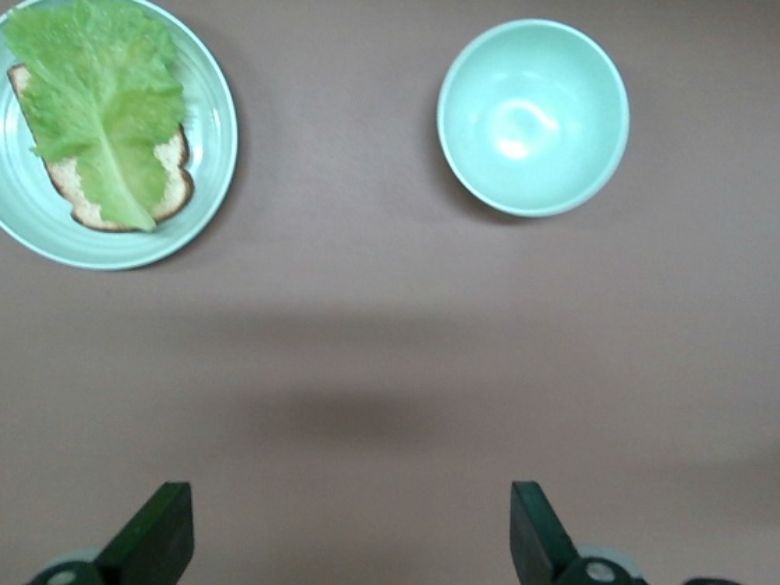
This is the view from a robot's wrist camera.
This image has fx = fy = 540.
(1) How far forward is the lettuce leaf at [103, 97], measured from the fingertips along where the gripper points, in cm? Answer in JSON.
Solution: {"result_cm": 22.8}
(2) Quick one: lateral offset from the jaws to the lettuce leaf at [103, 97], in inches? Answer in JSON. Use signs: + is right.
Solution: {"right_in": -7.4}
